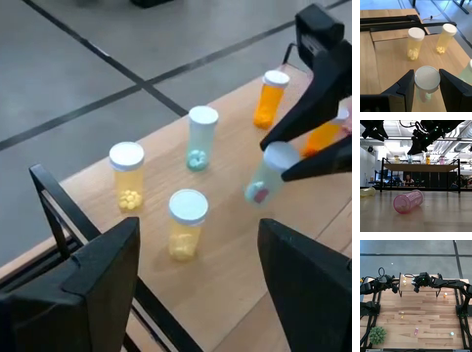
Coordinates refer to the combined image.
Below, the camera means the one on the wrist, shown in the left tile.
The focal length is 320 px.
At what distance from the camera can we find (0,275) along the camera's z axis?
0.372 metres

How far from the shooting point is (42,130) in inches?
72.38

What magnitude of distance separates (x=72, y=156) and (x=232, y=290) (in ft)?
5.277

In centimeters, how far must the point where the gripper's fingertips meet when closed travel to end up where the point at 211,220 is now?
17.6

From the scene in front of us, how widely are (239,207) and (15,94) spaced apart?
7.045 feet

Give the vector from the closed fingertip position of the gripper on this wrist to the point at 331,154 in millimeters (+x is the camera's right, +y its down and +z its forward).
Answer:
(108, -36, 132)

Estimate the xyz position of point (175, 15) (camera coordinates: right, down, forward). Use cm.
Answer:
(-0.4, -153.8, 302.5)

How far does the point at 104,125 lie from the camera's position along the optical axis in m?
1.900

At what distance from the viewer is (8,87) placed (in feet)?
6.865

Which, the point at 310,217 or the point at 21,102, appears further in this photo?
the point at 21,102

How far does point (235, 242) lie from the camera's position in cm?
26.8

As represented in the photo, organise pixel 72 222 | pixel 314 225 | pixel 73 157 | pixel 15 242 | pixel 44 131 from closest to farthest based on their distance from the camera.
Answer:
pixel 72 222, pixel 314 225, pixel 15 242, pixel 73 157, pixel 44 131

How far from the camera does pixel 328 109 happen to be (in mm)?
272

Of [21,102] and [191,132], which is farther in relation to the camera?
[21,102]

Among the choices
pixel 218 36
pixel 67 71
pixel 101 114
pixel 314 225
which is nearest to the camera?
pixel 314 225

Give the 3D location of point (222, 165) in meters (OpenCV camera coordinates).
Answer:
(0.048, -0.011, 0.329)

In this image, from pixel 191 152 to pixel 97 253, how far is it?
0.796ft

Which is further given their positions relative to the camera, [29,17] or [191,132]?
[29,17]

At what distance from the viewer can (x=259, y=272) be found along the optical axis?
25.2 cm

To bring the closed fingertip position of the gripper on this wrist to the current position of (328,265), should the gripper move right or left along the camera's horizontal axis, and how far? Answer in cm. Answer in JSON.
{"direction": "right", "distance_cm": 2.5}

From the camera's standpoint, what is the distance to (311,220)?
0.945 feet

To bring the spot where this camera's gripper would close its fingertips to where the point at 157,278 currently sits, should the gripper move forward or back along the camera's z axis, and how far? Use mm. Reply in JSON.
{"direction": "forward", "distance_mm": 133}

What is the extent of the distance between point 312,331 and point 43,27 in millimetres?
3144

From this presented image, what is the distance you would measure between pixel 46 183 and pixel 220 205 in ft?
0.501

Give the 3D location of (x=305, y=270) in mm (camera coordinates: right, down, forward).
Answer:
(31, 23, 76)

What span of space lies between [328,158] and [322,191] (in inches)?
3.25

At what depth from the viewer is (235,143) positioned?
354mm
